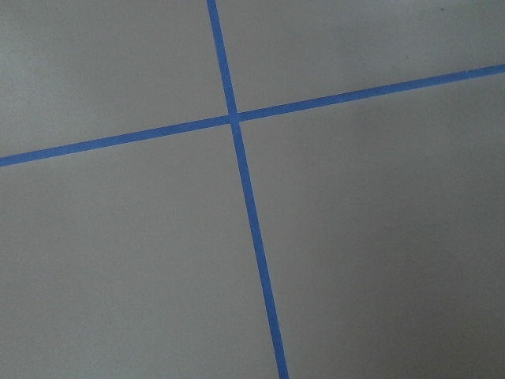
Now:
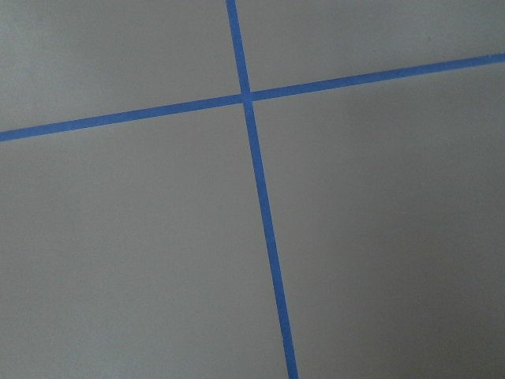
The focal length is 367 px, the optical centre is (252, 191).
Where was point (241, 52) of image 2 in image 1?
[227, 75]
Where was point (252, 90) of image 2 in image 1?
[238, 111]
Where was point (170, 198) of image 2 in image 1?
[162, 216]
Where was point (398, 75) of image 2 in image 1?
[378, 93]
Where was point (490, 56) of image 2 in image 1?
[466, 72]
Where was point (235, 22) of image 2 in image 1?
[221, 47]
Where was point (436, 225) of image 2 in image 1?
[420, 235]
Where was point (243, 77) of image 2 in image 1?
[230, 99]
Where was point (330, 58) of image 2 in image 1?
[312, 79]
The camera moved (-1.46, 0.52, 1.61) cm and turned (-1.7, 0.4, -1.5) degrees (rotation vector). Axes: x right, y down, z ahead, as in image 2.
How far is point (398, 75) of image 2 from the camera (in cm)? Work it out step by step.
Match in image 1: (378, 93)
Lens distortion: small
With the camera's turn undone = (378, 93) rotated by (1.7, -0.4, 1.5) degrees = (379, 85)
Shift in x = 379 - 398 = -19 px
Pixels from centre = 379 - 252 = 127 px
Depth = (focal length * move right - pixels from centre * move ahead) / shift = (367 * (-1.46) - 127 * 1.61) / (-19) = (-535.82 - 204.47) / (-19) = -740.29 / (-19) = 39.0 cm
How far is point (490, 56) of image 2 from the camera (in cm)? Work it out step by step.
Match in image 1: (466, 72)
Lens distortion: small
With the camera's turn undone = (466, 72) rotated by (1.7, -0.4, 1.5) degrees = (468, 66)
Shift in x = 468 - 490 = -22 px
Pixels from centre = 468 - 252 = 216 px
Depth = (focal length * move right - pixels from centre * move ahead) / shift = (367 * (-1.46) - 216 * 1.61) / (-22) = (-535.82 - 347.76) / (-22) = -883.58 / (-22) = 40.2 cm
